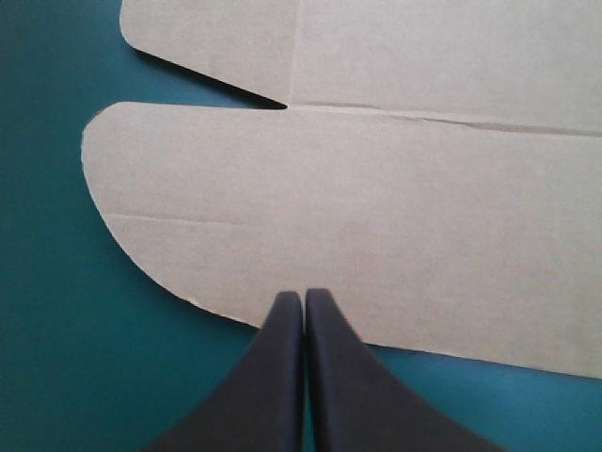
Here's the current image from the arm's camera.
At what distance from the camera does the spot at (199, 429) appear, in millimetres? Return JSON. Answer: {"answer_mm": 63}
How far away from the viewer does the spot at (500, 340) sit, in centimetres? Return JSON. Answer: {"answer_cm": 18.3}
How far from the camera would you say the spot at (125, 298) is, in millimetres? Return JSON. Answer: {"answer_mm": 210}
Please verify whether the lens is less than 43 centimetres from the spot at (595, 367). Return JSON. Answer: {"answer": true}
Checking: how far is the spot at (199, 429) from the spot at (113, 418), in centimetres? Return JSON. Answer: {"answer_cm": 16.5}
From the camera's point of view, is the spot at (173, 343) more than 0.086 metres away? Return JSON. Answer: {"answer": true}
